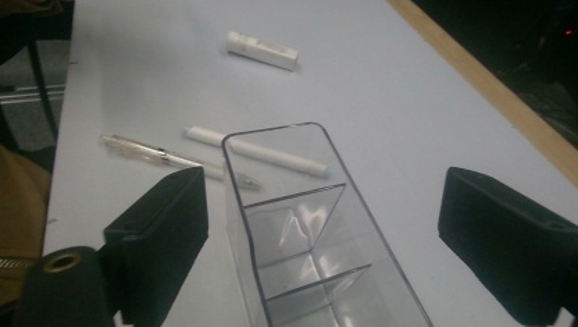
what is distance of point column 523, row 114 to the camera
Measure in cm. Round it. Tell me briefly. That's 43 centimeters.
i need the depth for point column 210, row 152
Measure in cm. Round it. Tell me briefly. I'd estimate 28 centimeters.
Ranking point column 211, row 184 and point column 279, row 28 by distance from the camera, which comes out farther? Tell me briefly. Point column 279, row 28 is more distant.
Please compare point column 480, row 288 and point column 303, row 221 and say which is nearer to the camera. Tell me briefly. Point column 303, row 221 is in front.
